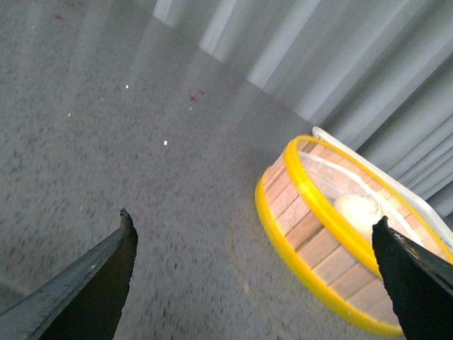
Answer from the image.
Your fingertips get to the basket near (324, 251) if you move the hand seven centimetres to the right, ten centimetres down and nine centimetres forward.
